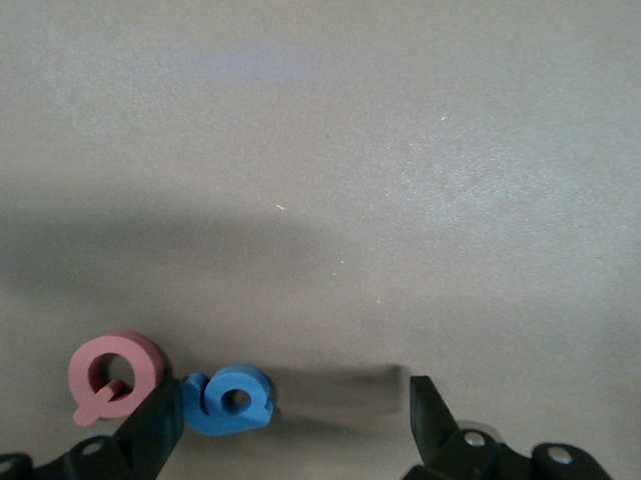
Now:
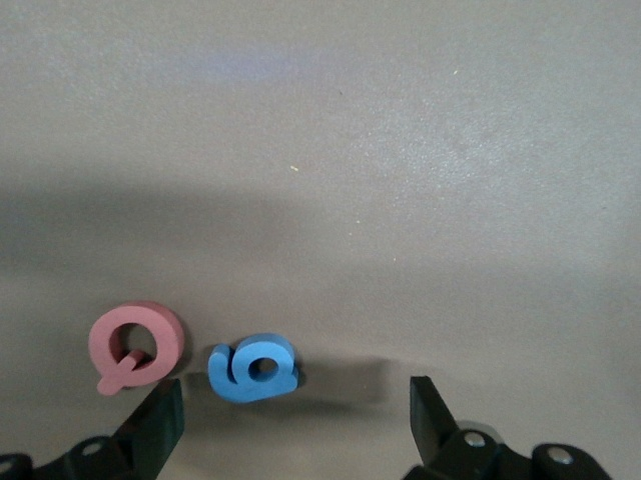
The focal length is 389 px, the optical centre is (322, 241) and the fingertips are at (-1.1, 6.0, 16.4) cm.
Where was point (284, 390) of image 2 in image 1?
[257, 424]
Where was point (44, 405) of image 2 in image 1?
[22, 433]
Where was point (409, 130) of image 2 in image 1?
[395, 173]
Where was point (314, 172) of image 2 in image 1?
[300, 211]
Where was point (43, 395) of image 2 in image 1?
[22, 423]
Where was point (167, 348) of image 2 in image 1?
[145, 380]
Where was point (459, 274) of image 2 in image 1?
[446, 319]
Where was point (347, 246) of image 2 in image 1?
[330, 286]
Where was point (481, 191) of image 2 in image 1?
[469, 236]
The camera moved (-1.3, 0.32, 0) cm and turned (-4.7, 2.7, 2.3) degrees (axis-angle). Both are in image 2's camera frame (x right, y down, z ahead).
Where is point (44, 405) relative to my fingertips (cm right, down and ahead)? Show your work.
Same point in image 1: (22, 433)
Lens distortion: small
Corrected for the turn = (22, 433) rotated by (4.7, -2.7, -2.3) degrees = (11, 413)
Parallax in x = 11 - 44 = -33 px
Pixels from centre = 11 - 322 = -311 px
Depth = (focal length * move right - pixels from centre * move ahead) / parallax = (389 * (-1.3) - (-311) * 0) / (-33) = (-505.7 - 0) / (-33) = -505.7 / (-33) = 15.3 cm
Right of the camera ~ -11.1 cm
Down from the camera ~ 6.5 cm
Offset = (right, down, depth) - fingertips = (-11.1, 6.5, 15.3) - (-1.1, 6.0, 16.4) = (-10.0, 0.5, -1.1) cm
Is that point where the fingertips would close? no
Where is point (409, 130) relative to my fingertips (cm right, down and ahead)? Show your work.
Same point in image 1: (395, 173)
Lens distortion: small
Corrected for the turn = (395, 173) rotated by (4.7, -2.7, -2.3) degrees = (374, 138)
Parallax in x = 374 - 409 = -35 px
Pixels from centre = 374 - 322 = 52 px
Depth = (focal length * move right - pixels from centre * move ahead) / parallax = (389 * (-1.3) - 52 * 0) / (-35) = (-505.7 - 0) / (-35) = -505.7 / (-35) = 14.4 cm
Right of the camera = (x - centre x) * depth / focal length = (409 - 322) * 14.4 / 389 = 3.2 cm
Down from the camera = (y - centre y) * depth / focal length = (130 - 241) * 14.4 / 389 = -4.1 cm
Offset = (right, down, depth) - fingertips = (3.2, -4.1, 14.4) - (-1.1, 6.0, 16.4) = (4.3, -10.1, -2.0) cm
Is that point where the fingertips would close? no
